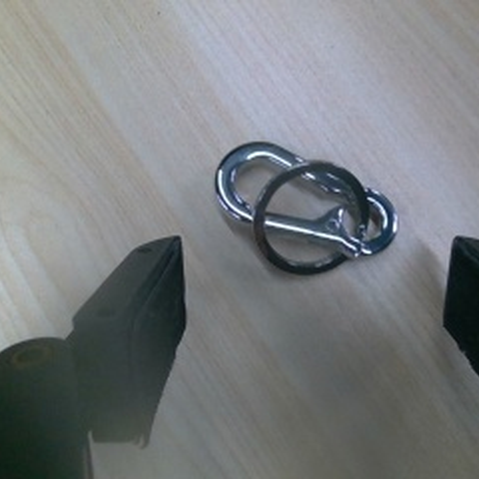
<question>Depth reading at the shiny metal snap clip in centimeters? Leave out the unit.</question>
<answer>11.5</answer>
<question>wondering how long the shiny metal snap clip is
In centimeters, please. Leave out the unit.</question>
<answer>4.7</answer>
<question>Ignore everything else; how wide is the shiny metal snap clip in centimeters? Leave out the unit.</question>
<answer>3.0</answer>
